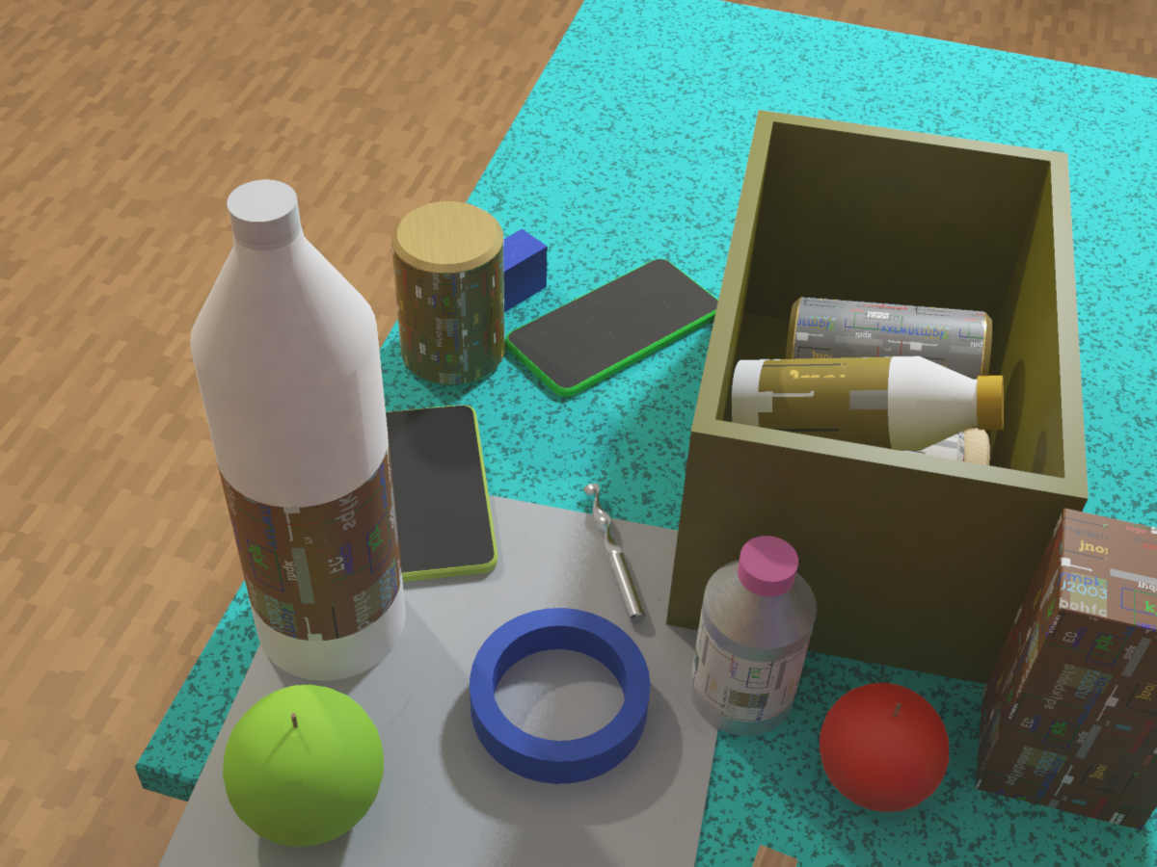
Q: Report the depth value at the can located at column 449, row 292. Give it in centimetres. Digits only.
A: 91.1
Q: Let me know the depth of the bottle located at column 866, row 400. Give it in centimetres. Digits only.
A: 76.5
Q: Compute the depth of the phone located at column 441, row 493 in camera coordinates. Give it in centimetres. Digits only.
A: 89.7
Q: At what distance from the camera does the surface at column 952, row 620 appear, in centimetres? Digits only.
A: 78.4
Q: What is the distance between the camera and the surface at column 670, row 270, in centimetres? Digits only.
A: 105.9
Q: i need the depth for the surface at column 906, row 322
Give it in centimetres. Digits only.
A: 85.6
